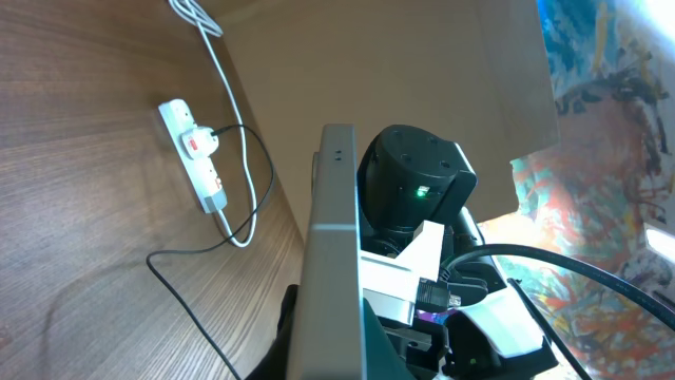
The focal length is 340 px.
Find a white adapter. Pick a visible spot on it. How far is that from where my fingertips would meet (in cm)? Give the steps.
Where the fingertips would meet: pixel (334, 312), depth ≈ 9.5 cm
White adapter: pixel (195, 143), depth ≈ 56.4 cm
Ahead = object depth - fingertip depth = 56.4 - 9.5 = 46.9 cm
Right of the fingertips ≈ -23.5 cm
Down from the fingertips ≈ -11.3 cm
Distance = √(ahead² + right² + down²) = √(46.9² + (-23.5)² + (-11.3)²) = 53.7 cm
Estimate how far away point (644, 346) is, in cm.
264.3
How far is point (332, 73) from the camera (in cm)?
91.1
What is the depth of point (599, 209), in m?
2.429
